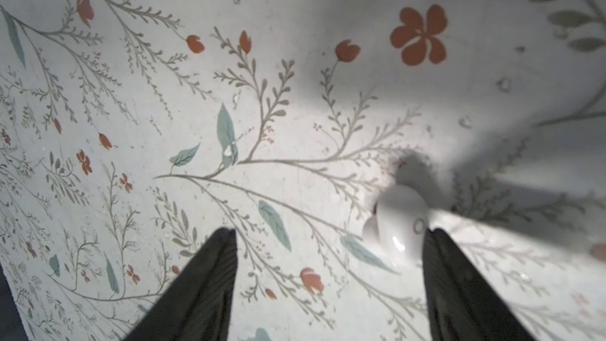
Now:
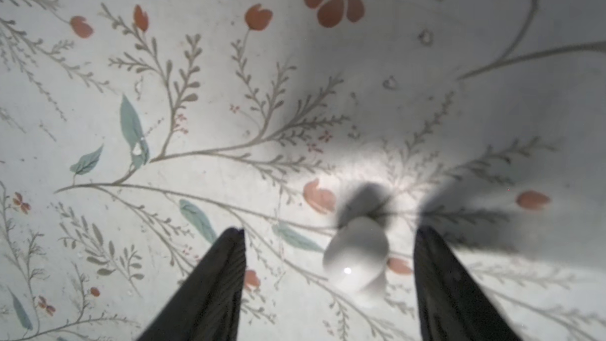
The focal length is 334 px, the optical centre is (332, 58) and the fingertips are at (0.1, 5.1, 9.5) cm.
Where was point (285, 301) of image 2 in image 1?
[346, 310]
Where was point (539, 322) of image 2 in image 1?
out of view
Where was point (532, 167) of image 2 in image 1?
out of view
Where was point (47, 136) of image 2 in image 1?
[155, 130]
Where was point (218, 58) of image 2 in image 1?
[307, 82]
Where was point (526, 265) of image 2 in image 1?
[597, 318]
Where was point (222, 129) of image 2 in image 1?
[304, 143]
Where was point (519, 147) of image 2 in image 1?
[595, 199]
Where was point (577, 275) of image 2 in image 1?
out of view
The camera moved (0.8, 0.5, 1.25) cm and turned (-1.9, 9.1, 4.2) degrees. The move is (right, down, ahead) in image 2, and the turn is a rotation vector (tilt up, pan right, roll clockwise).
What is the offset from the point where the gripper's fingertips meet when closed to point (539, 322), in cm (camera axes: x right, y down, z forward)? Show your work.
Same point in image 1: out of view, so can't triangulate
Estimated depth ~ 9.4 cm
Right of the camera ~ 5.8 cm
Down from the camera ~ 6.9 cm
Offset = (right, down, depth) - fingertips = (5.8, 6.9, 9.4) - (0.1, 5.1, 9.5) = (5.7, 1.8, -0.1) cm
Between the fingers? no
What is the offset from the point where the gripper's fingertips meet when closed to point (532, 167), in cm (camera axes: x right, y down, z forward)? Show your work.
Same point in image 1: out of view, so can't triangulate
Estimated depth ~ 8.1 cm
Right of the camera = (x - centre x) * depth / focal length = (532 - 332) * 8.1 / 334 = 4.9 cm
Down from the camera = (y - centre y) * depth / focal length = (167 - 58) * 8.1 / 334 = 2.6 cm
Offset = (right, down, depth) - fingertips = (4.9, 2.6, 8.1) - (0.1, 5.1, 9.5) = (4.8, -2.5, -1.4) cm
Between the fingers? no
